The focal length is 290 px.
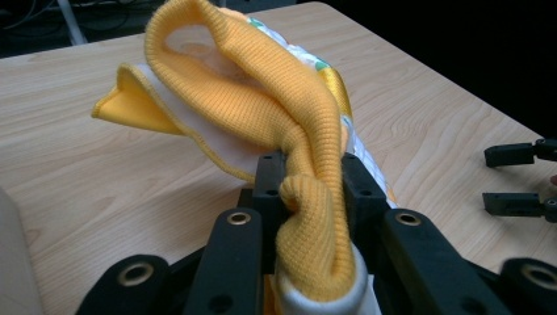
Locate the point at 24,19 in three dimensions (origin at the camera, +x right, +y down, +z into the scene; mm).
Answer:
(-1247, -681, 1392)

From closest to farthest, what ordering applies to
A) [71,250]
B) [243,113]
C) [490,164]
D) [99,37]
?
1. [243,113]
2. [71,250]
3. [490,164]
4. [99,37]

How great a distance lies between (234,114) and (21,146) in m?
0.243

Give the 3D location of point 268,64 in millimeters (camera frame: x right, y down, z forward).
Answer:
(-4, -34, 104)

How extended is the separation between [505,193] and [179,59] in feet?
0.954

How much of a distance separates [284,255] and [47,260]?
0.201 m

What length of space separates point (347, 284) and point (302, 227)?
0.057 feet

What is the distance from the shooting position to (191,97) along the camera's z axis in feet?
0.368

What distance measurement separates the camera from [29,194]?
21.9 centimetres

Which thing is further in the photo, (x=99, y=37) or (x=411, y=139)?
(x=99, y=37)

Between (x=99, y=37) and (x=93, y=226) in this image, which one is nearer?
(x=93, y=226)

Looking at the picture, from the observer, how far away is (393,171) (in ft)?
0.948

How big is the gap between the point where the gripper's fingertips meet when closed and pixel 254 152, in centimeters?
3.6

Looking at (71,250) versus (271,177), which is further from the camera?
(71,250)

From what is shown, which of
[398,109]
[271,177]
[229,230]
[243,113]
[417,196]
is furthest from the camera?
[398,109]

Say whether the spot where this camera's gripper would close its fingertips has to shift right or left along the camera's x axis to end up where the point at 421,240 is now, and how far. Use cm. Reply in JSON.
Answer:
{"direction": "right", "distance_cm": 2.3}

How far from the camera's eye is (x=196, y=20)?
10.1 cm

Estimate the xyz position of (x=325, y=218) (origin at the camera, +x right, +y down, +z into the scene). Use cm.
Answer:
(1.2, 1.5, 7.2)

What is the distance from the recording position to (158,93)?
0.125 meters

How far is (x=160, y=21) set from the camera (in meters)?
0.098

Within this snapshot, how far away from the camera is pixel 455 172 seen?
11.87 inches

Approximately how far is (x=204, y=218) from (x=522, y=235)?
28.8 centimetres

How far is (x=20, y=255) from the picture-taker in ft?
0.571

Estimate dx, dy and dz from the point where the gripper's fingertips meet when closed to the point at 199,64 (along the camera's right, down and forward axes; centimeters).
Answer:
(-4.3, -4.7, 0.6)

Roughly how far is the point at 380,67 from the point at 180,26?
37.3 cm

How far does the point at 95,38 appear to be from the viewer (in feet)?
4.713

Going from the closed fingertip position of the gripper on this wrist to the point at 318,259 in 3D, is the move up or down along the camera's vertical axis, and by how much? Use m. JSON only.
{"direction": "down", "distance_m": 0.017}
